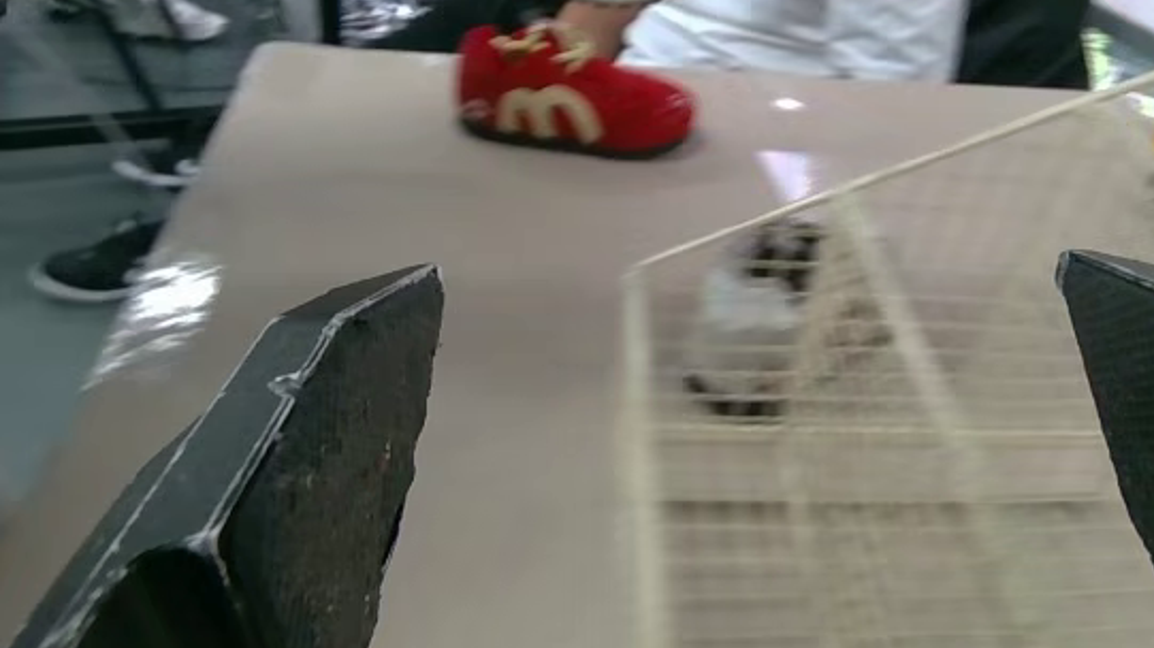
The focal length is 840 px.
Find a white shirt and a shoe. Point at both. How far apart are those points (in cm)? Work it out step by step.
White shirt: at (864, 3), depth: about 85.4 cm
Shoe: at (538, 88), depth: about 51.8 cm
Gap in the image plane: about 30.4 cm
Depth gap = 85.4 - 51.8 = 33.6 cm
Straight-line distance = sqrt(gap in the image plane^2 + depth gap^2) = sqrt(30.4^2 + 33.6^2) = 45.3 cm
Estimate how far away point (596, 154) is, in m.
0.530
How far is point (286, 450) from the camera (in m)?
0.064
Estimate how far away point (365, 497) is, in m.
0.077
